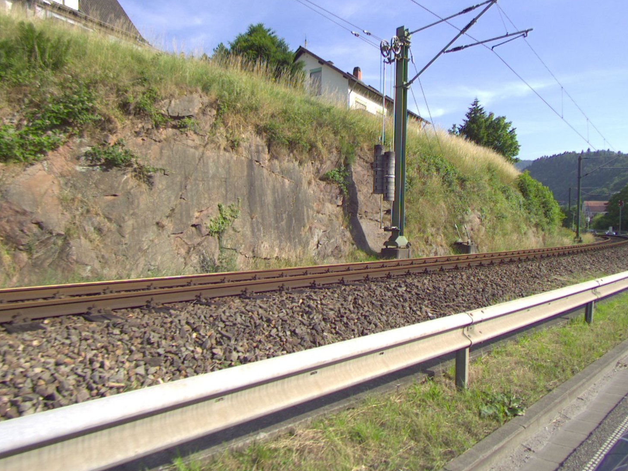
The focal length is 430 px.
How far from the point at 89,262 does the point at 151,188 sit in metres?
2.05

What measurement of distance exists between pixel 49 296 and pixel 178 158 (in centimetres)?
497

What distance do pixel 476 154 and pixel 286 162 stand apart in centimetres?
1465

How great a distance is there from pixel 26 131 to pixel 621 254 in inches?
766

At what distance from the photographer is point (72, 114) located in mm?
8175

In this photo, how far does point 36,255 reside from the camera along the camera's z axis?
24.3 ft

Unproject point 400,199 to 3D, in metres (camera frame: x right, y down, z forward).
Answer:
(2.91, -1.19, 14.70)

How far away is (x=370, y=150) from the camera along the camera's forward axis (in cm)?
1598

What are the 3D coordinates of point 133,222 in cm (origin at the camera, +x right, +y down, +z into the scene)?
(-370, -25, 857)

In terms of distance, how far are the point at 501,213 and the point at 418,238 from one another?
320 inches

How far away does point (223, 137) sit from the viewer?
35.7 feet

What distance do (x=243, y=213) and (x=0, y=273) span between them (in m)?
5.44

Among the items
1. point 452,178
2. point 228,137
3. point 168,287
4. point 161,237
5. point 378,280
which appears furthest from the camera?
point 452,178

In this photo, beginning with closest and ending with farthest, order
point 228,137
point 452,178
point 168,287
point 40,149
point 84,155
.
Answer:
point 168,287, point 40,149, point 84,155, point 228,137, point 452,178

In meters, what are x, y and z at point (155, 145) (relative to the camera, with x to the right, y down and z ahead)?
(-3.52, -1.91, 9.29)

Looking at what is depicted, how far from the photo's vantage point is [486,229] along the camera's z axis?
20630 mm

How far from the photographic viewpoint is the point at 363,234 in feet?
50.2

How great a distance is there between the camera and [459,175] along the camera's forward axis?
21213 millimetres

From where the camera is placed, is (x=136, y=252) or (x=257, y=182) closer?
(x=136, y=252)

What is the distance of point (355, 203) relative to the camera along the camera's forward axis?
15.4m

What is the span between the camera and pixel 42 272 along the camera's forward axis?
23.8ft

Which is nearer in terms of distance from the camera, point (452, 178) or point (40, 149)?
point (40, 149)

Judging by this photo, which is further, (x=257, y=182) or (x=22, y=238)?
(x=257, y=182)
